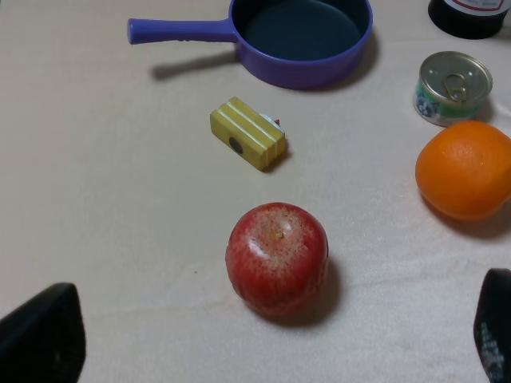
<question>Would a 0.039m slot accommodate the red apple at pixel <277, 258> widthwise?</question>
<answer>Nope.</answer>
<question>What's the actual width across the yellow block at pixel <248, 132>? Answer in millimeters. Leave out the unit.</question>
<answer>39</answer>
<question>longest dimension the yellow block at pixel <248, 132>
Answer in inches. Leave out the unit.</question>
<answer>2.7</answer>
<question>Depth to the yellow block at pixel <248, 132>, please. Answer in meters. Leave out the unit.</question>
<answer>0.420</answer>
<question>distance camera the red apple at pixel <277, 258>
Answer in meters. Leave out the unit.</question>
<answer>0.312</answer>
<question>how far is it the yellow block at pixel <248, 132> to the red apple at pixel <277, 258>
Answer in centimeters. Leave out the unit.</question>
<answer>14.4</answer>
